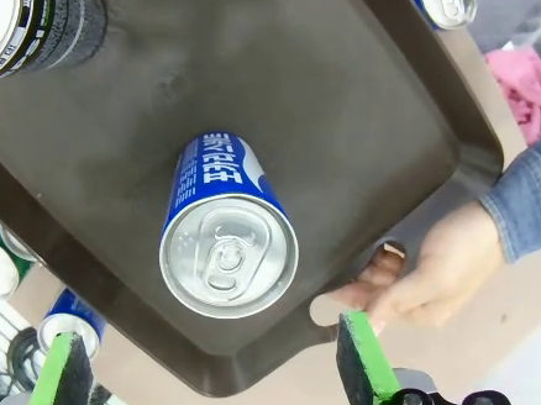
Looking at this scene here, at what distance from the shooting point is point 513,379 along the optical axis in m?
1.49

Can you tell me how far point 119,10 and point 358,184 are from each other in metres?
0.20

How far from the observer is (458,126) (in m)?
0.31

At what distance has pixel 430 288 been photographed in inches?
10.70

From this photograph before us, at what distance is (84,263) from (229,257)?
6.61 inches

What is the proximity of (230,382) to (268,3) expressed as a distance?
0.28m

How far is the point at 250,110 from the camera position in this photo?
11.50 inches

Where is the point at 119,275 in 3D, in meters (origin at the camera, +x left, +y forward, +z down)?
(0.113, 0.321, 0.055)

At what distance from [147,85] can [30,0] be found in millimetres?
146

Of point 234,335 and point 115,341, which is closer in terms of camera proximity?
point 234,335

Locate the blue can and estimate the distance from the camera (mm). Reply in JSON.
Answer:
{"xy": [224, 230], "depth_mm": 179}

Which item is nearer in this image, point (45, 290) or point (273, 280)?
point (273, 280)

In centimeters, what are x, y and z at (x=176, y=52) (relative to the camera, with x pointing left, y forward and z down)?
(5.9, 27.2, -9.6)

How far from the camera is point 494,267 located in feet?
0.92

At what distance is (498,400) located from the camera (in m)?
0.09

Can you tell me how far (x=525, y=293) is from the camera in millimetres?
569

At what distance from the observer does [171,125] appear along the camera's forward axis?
288 millimetres
